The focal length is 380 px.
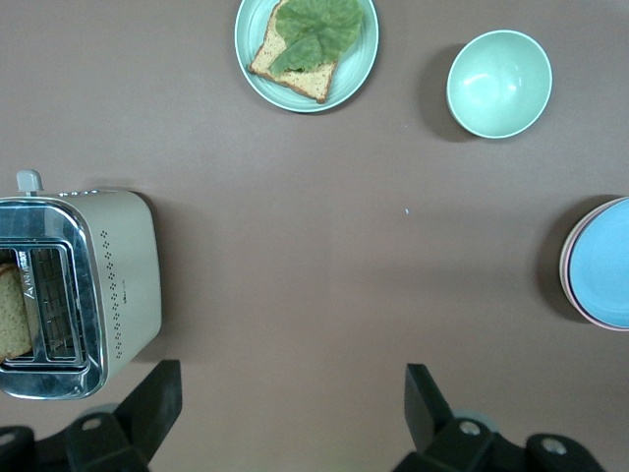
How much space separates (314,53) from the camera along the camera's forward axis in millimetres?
505

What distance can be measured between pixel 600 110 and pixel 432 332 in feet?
1.33

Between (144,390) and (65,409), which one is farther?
(65,409)

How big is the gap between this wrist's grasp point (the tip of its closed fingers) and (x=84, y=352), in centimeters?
40.8

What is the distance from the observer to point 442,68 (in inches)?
21.21

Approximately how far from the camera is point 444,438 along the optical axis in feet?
0.34

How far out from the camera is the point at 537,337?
1.987 ft

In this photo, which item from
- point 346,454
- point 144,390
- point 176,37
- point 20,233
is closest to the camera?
point 144,390

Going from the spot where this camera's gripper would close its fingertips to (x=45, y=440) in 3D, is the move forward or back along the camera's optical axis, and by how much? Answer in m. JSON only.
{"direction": "back", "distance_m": 0.059}

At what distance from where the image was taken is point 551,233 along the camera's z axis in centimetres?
57.4

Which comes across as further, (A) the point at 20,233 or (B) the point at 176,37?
(B) the point at 176,37

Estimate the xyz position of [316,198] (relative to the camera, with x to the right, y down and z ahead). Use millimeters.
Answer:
(-1, -64, 581)

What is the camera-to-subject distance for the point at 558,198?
0.56 meters

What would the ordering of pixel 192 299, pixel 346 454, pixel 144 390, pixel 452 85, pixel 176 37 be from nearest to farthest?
pixel 144 390 → pixel 452 85 → pixel 176 37 → pixel 192 299 → pixel 346 454

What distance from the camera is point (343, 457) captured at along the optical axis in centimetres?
66.1

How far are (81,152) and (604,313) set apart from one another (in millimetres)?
830

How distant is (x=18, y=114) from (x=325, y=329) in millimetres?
581

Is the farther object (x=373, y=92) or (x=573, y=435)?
(x=573, y=435)

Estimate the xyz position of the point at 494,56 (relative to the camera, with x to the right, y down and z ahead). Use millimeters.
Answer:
(239, -248, 510)

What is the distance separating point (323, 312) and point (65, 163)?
467 millimetres

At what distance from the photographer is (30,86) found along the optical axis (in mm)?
568

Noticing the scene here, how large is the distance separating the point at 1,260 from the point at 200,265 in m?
0.25

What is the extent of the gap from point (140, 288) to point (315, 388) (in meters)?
0.33

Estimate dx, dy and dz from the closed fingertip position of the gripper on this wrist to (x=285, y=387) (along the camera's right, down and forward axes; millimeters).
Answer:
(-44, 187, 478)

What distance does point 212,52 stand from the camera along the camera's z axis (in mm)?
549

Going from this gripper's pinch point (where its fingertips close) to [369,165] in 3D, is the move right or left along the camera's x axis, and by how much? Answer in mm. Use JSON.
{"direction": "right", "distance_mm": 87}

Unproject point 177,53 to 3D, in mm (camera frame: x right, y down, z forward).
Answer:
(-204, -272, 551)
